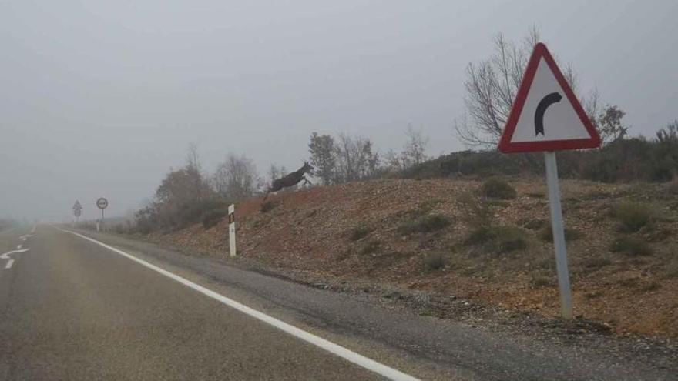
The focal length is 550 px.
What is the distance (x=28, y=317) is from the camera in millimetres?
6910

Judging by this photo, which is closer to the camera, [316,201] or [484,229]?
[484,229]

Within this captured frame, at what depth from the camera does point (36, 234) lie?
36.8m

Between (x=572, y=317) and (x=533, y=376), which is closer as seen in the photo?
(x=533, y=376)

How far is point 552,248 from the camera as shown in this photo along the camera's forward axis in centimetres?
985

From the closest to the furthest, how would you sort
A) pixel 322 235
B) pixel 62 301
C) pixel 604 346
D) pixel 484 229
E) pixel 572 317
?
pixel 604 346 → pixel 572 317 → pixel 62 301 → pixel 484 229 → pixel 322 235

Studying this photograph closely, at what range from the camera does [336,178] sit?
1633 inches

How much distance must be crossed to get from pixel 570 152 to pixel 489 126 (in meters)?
3.70

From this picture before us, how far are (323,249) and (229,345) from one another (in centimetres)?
948

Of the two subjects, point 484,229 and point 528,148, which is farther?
point 484,229

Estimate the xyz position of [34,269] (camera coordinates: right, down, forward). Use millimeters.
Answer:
(-7009, 1808, 12555)

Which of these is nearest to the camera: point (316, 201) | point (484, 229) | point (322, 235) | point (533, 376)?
point (533, 376)

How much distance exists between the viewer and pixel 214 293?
835 cm

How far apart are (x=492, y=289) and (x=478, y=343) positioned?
341 cm

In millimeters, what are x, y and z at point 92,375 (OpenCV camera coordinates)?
(-2041, 1535, 4512)

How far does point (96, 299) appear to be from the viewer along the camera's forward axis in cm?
817

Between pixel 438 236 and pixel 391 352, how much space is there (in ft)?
25.4

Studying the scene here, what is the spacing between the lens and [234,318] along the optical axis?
255 inches

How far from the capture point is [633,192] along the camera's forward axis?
39.9 feet

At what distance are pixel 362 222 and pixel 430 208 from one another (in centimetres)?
205

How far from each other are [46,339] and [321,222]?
1201cm

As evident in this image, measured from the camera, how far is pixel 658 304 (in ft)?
20.2

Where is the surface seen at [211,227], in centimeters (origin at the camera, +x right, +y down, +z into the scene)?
(-585, 170, 2503)
